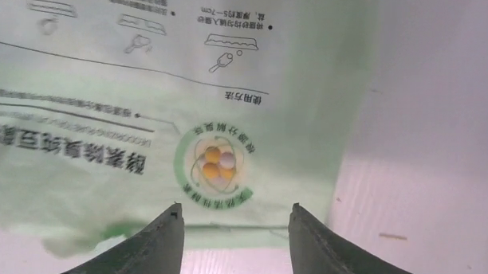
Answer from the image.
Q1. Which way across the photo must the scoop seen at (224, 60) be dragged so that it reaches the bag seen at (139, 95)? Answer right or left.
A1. Left.

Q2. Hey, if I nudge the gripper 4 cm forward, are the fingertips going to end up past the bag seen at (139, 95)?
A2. No.

